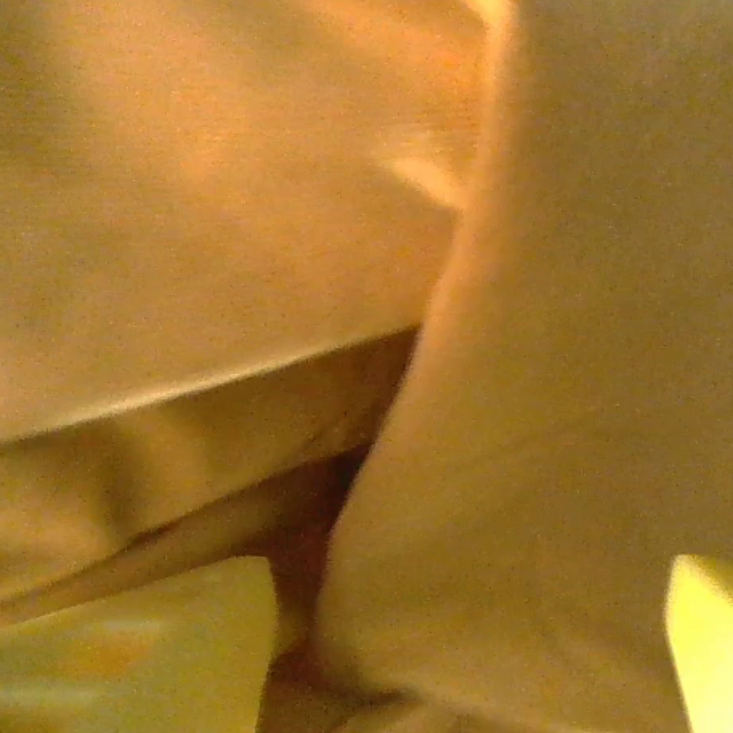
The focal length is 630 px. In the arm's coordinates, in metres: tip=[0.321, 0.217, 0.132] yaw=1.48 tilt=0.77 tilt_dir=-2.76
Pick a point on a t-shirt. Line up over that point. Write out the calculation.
T-shirt: pixel (587, 445)
Where the gripper would land: (550, 559)
Offset right in the picture ~ 0.008 m
Offset up in the picture ~ 0.024 m
Picture right, in the arm's axes = (cos(yaw), sin(yaw)) = (cos(1.48), sin(1.48)) = (0.091, 0.996)
Picture up, in the arm's axes = (-sin(yaw), cos(yaw)) = (-0.996, 0.091)
Move = offset right * picture right + offset up * picture up = 0.008 * (0.091, 0.996) + 0.024 * (-0.996, 0.091) = (-0.023, 0.010) m
Goal = tip + move = (0.321, 0.217) + (-0.023, 0.010) = (0.298, 0.227) m
Distance to move = sqrt((-0.023)**2 + 0.010**2) = 0.025 m
Lined up before the move (within 0.02 m)? 0.025 >= 0.02, so no
